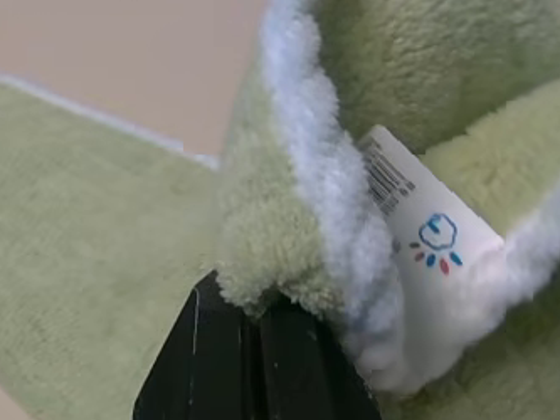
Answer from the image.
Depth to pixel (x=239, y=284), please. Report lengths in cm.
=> It's roughly 11.0 centimetres from the lens.
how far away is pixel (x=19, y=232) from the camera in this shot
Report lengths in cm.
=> That's 27.5 centimetres.
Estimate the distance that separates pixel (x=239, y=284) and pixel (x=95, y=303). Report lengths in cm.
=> It's about 14.6 centimetres.
